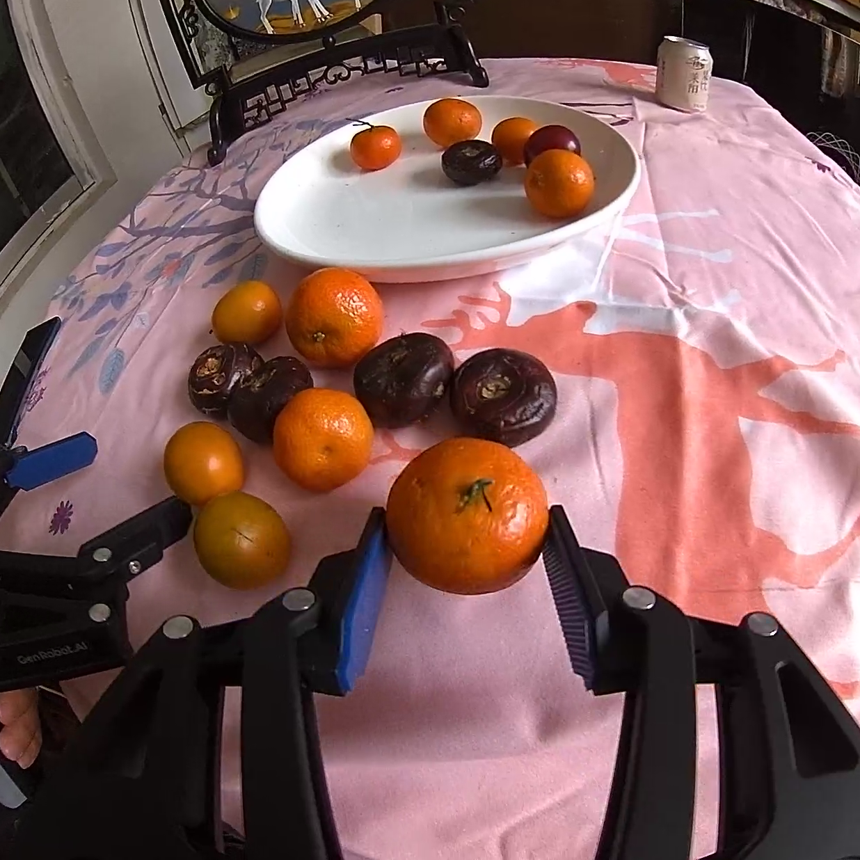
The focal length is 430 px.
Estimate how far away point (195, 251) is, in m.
0.29
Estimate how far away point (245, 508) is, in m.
0.13
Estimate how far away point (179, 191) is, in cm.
41.1
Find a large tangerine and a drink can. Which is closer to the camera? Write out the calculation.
Large tangerine: at (464, 516), depth: about 9.9 cm
Drink can: at (686, 72), depth: about 31.4 cm
Depths: 9.9 < 31.4
Closer to the camera: large tangerine
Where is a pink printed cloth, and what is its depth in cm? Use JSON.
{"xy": [753, 302], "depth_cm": 18.7}
